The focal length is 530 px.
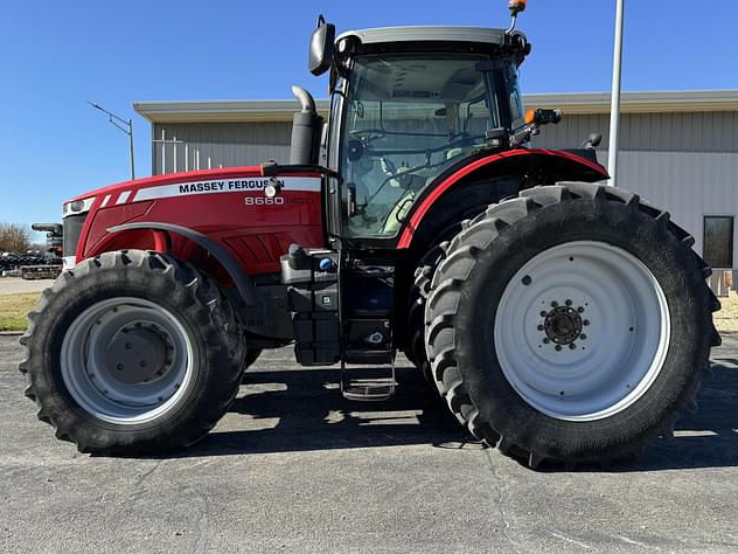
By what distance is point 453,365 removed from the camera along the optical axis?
114 inches

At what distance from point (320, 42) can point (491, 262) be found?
1.56m

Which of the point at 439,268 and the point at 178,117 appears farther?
the point at 178,117

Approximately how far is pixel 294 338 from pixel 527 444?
60.9 inches

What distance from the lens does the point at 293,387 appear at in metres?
4.81

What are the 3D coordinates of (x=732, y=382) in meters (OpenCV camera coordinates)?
(3.40, 0.99, 4.99)

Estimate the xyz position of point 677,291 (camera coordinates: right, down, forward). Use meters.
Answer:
(1.71, 0.08, 2.95)

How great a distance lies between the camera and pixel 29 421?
3.89 m

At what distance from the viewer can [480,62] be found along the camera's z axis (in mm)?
3606

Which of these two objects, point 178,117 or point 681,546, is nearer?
point 681,546

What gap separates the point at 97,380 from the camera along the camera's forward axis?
3259 millimetres

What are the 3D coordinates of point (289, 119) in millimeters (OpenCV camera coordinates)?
(-1861, -3652, 12410)

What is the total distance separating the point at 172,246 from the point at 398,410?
2036 mm

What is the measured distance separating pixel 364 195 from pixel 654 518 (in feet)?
7.99

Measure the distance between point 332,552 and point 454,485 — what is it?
2.70 ft

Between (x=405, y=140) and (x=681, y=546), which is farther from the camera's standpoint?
(x=405, y=140)

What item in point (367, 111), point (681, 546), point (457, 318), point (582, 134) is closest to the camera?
point (681, 546)

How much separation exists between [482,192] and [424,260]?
697mm

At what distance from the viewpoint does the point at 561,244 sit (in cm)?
300

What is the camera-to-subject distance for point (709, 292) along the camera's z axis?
300cm

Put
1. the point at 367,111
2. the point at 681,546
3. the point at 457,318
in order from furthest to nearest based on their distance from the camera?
1. the point at 367,111
2. the point at 457,318
3. the point at 681,546

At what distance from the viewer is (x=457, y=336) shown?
287cm

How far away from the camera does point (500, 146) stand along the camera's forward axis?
357 cm
